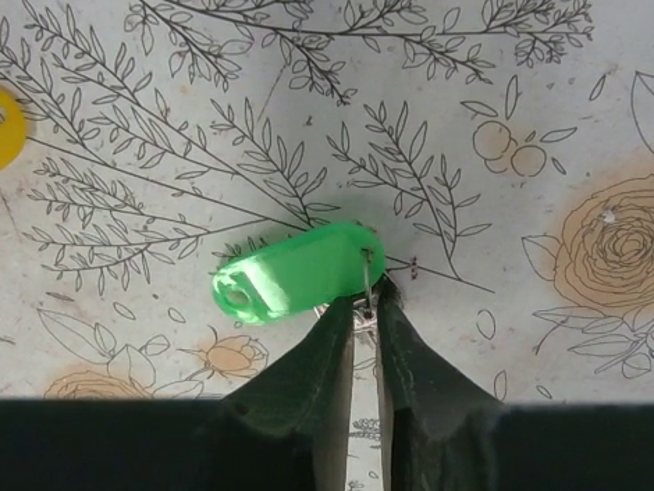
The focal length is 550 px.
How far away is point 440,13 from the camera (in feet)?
0.371

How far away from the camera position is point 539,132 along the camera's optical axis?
0.404 ft

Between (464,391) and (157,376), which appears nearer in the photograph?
(464,391)

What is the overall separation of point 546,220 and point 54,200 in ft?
0.417

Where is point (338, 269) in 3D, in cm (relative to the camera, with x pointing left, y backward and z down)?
(-0.3, -14.4, 0.6)

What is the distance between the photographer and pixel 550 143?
0.124m

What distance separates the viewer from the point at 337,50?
120mm

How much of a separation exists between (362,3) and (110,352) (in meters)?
0.127

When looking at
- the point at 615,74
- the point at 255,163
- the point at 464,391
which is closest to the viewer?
the point at 464,391

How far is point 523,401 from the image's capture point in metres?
0.165

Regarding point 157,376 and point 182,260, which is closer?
point 182,260

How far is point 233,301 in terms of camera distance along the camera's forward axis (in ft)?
0.500

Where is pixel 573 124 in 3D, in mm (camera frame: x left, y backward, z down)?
(-57, -121, -28)

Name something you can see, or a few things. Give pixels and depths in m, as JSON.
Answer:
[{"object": "green-tagged key", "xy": [298, 273], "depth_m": 0.145}]

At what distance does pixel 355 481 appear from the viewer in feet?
0.630

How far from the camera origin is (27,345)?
17.5 cm

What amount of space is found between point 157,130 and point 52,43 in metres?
0.029

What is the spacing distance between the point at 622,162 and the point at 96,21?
0.124 m
